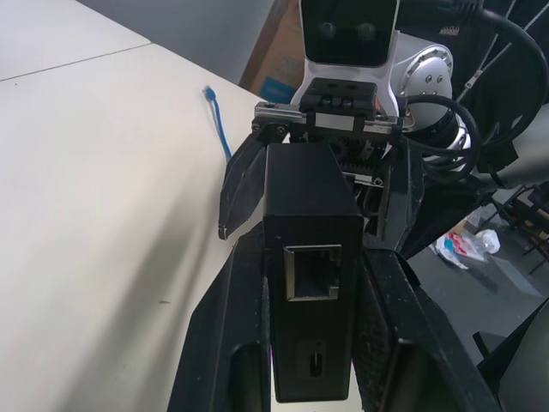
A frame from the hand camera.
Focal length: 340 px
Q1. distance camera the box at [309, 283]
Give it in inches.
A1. 3.0 in

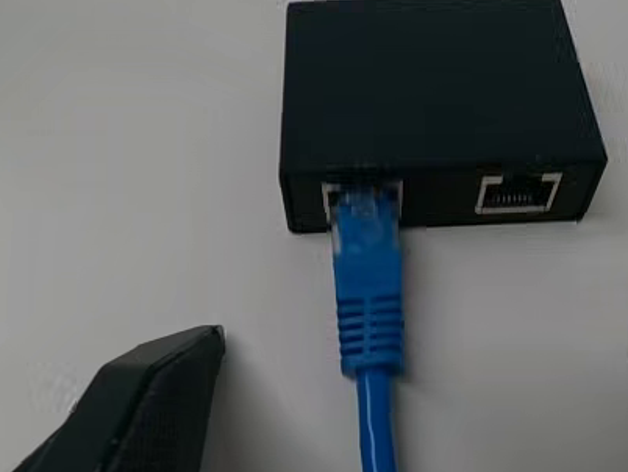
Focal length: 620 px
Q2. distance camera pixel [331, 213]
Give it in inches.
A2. 4.4 in

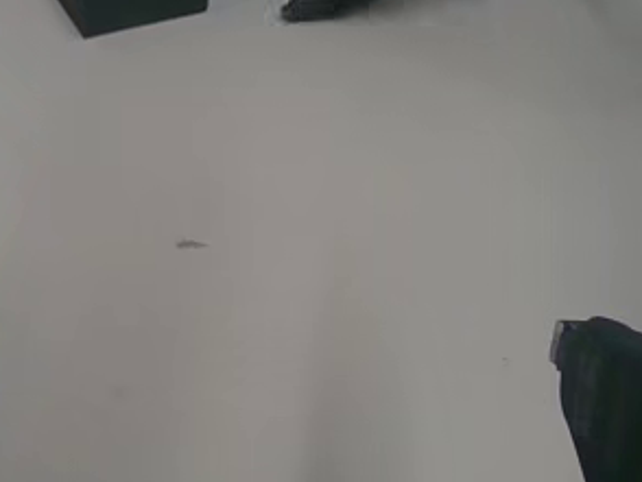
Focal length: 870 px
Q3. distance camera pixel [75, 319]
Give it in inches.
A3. 7.4 in

